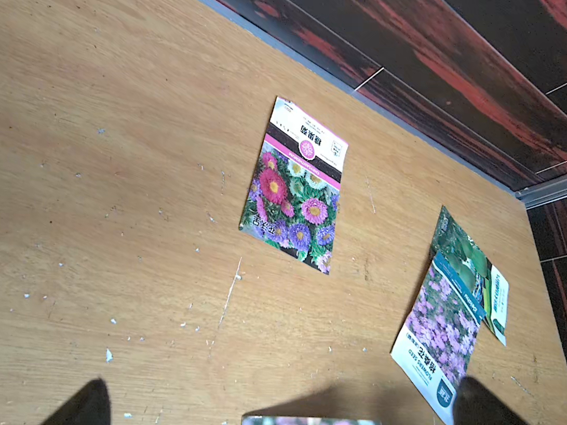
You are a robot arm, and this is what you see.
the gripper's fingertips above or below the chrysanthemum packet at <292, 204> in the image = below
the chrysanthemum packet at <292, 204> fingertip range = 286 millimeters
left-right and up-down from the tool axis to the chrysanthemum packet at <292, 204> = 19 millimeters to the right; 89 millimeters down
